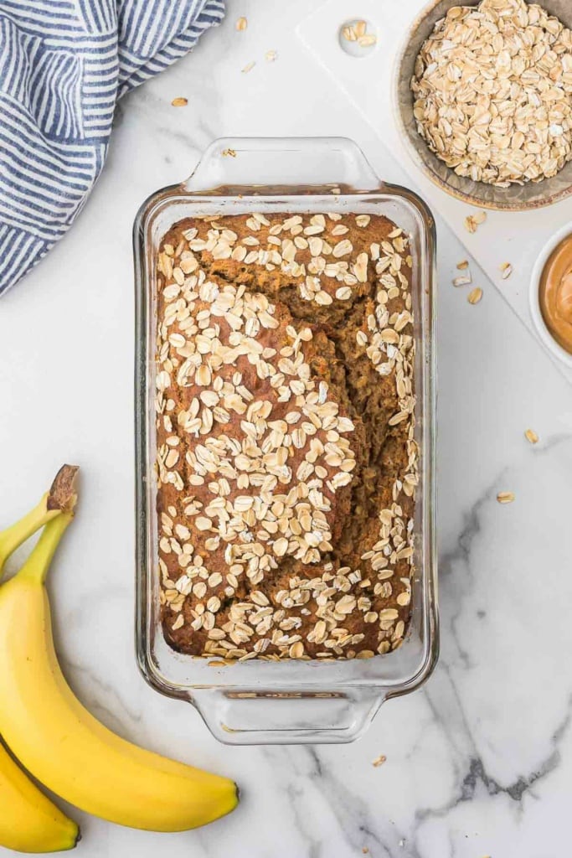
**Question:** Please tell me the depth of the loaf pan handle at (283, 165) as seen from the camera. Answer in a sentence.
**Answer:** From the lens, the loaf pan handle at (283, 165) is about 0.542 metres away.

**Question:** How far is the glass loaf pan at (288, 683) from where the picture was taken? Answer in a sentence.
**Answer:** From the look of it, the glass loaf pan at (288, 683) is 0.538 metres from the camera.

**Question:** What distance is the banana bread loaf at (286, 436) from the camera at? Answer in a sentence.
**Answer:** The range from the camera to the banana bread loaf at (286, 436) is 0.501 metres.

